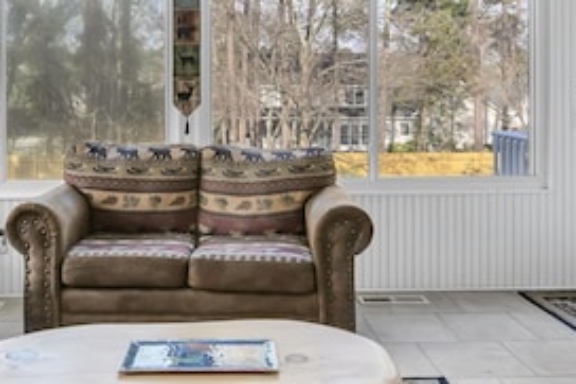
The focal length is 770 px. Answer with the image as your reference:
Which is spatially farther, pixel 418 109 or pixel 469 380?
pixel 418 109

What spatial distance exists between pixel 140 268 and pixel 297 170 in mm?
1033

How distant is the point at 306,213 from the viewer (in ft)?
13.3

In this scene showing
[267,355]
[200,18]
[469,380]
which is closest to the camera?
[267,355]

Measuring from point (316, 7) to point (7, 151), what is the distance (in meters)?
2.13

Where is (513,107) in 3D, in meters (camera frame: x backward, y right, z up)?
(-5.01, 1.44, 0.55)

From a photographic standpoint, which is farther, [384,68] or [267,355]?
[384,68]

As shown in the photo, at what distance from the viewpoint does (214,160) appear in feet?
13.7

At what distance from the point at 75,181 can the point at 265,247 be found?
3.78ft

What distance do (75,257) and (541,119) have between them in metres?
3.06

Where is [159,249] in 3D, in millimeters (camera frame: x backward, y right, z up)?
(-3669, -608, -264)

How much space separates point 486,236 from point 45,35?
303cm

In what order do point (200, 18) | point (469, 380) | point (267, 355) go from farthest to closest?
point (200, 18)
point (469, 380)
point (267, 355)

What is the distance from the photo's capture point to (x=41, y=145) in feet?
15.6

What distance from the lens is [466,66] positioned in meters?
4.91

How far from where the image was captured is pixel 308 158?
418 cm

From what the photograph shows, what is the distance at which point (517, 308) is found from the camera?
4614 millimetres

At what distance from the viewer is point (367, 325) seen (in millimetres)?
4262

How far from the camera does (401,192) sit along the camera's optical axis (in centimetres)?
492

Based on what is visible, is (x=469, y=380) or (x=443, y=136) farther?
(x=443, y=136)

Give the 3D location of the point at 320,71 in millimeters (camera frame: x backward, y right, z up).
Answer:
(-4806, 202, 760)

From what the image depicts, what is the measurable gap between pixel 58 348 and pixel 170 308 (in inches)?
44.8

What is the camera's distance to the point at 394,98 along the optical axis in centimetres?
490
